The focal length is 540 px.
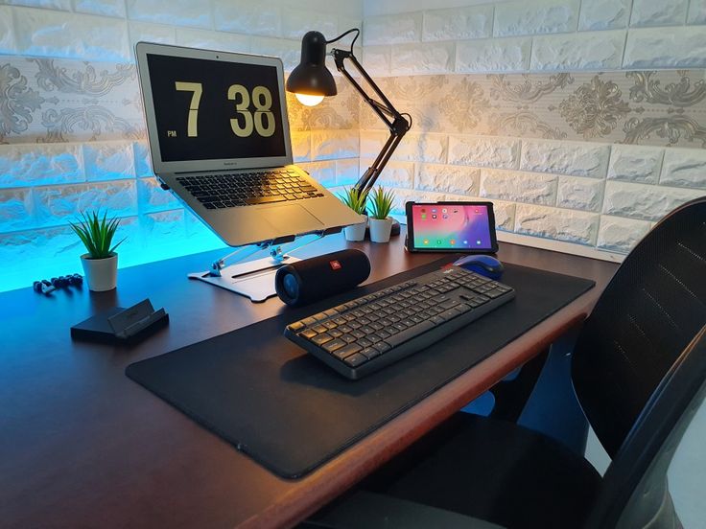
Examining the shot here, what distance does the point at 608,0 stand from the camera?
1.24m

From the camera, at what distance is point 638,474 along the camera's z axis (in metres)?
0.52

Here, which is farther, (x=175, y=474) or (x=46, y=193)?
(x=46, y=193)

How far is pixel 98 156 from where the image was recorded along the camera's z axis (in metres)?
1.23

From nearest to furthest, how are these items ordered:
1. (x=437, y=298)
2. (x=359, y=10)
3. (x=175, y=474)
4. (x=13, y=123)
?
(x=175, y=474) → (x=437, y=298) → (x=13, y=123) → (x=359, y=10)

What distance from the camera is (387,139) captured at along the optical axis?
1.76 metres

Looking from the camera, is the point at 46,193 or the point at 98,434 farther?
the point at 46,193

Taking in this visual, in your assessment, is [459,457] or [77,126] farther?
[77,126]

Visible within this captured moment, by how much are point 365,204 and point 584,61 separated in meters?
0.66

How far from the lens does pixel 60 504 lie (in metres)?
0.48

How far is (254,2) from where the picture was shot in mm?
1425

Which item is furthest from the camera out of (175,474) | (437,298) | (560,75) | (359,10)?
(359,10)

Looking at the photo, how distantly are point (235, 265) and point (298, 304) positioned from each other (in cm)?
30

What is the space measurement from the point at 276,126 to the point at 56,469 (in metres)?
0.97

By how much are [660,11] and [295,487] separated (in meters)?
1.25

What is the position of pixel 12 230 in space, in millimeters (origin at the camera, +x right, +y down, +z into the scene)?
(-721, -72, 1136)

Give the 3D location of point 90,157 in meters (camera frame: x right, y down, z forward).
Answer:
(-0.60, -0.24, 1.22)

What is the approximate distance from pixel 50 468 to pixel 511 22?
1400 millimetres

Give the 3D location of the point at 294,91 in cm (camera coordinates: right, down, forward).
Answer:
(-15, -43, 134)

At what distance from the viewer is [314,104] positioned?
1523 mm

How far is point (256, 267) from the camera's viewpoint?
120 centimetres

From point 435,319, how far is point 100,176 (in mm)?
874

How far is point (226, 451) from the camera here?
553mm
